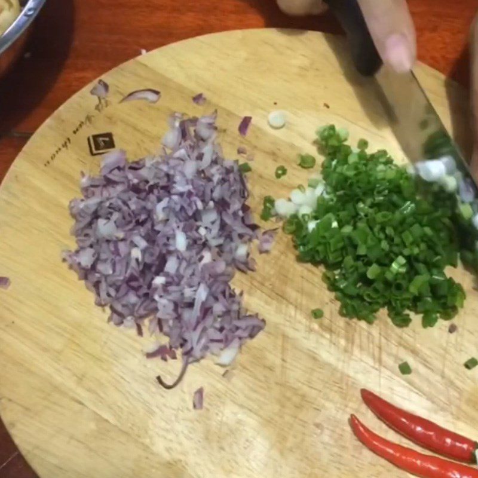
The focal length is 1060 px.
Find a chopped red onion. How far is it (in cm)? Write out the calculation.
Position in the image: (169, 242)
Opposite edges: (171, 118), (193, 359)
Apparent span = sqrt((193 - 171)^2 + (359 - 118)^2) = 242 px
True span: about 13.5 cm
Depth = focal length * true span / apparent span = 1060 * 13.5 / 242 = 59.1 cm
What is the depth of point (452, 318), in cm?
58.9
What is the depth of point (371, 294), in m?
0.580
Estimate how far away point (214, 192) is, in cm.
60.0
